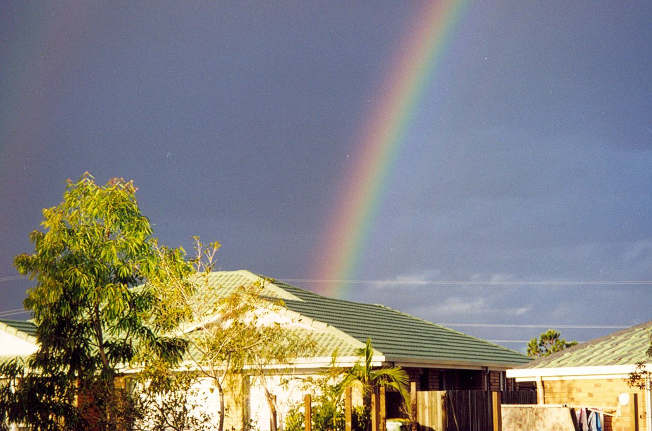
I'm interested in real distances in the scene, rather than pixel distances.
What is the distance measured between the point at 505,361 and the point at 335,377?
1033 centimetres

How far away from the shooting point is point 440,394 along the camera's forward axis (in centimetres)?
2189

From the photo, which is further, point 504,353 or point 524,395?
point 504,353

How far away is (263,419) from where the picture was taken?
2550 cm

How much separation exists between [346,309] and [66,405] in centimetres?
1314

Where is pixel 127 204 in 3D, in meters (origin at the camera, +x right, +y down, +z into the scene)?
(-4.84, -0.27, 21.56)

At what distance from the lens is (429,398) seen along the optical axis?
71.6 ft

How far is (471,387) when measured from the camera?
100ft

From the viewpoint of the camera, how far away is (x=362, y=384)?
2192 centimetres

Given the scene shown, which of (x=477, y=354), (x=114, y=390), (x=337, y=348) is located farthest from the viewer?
(x=477, y=354)

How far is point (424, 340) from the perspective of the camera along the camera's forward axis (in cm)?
2970

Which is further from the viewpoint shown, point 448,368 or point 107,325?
point 448,368

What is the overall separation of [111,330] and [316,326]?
6817mm

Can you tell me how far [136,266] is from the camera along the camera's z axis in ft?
70.6

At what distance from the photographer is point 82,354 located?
21.6 m

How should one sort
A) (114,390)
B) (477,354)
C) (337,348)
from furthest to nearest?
1. (477,354)
2. (337,348)
3. (114,390)

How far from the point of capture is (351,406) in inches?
731

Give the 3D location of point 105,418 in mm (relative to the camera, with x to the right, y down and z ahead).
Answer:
(-4890, 4494, 19672)

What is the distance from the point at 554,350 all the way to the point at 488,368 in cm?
2903

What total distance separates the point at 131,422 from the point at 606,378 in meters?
12.0

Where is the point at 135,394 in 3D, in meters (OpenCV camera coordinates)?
(-4.16, 3.90, 19.31)

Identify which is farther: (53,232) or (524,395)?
(524,395)

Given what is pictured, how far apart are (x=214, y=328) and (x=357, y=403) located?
602 centimetres
